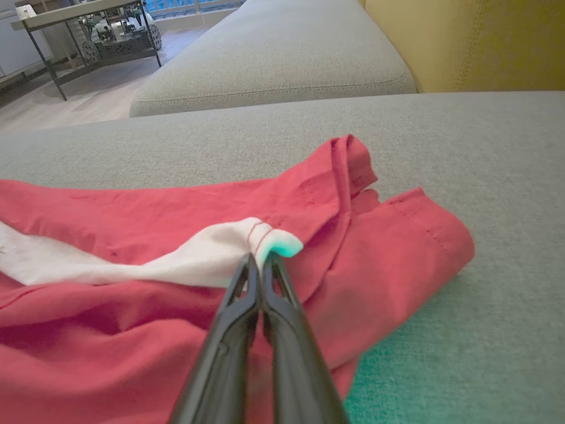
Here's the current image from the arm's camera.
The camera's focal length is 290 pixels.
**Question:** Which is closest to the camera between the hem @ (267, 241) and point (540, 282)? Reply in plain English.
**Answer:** From the camera's viewpoint, the closer of the hem @ (267, 241) and point (540, 282) is the hem @ (267, 241).

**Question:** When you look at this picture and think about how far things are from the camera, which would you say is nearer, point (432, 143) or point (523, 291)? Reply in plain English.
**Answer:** Comparing point (432, 143) and point (523, 291), the smaller distance from the camera belongs to point (523, 291).

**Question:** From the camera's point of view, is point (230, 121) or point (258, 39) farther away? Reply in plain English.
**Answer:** Of point (258, 39) and point (230, 121), the one sitting further away is point (258, 39).

